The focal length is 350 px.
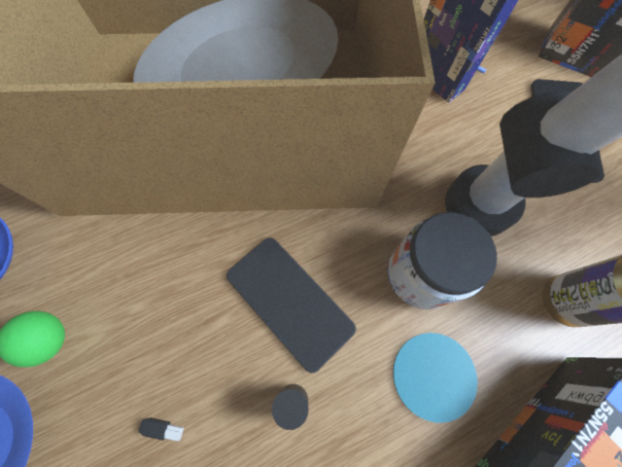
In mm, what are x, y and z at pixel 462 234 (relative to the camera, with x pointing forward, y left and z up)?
(337, -144, -1)

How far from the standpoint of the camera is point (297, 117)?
0.904 ft

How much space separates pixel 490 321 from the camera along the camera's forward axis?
0.409m

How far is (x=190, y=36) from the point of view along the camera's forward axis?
1.450ft

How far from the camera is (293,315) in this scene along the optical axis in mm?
401

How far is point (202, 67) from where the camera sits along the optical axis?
0.415 m

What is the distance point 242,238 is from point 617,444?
0.403m

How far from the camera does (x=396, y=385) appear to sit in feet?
1.255

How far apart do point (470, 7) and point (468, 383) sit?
413mm

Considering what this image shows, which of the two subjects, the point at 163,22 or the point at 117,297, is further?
the point at 163,22

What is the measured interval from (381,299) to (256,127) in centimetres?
24.4

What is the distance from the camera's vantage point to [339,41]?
538 mm

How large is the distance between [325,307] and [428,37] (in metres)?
0.371

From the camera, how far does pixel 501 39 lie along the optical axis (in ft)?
1.792

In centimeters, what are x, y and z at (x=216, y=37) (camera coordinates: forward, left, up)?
(44.3, 11.8, 24.5)

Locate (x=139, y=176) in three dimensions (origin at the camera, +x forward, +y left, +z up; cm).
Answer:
(35.6, 17.2, 5.7)

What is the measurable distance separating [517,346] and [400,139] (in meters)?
0.276

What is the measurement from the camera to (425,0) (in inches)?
22.48

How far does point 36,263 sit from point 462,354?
0.508 metres
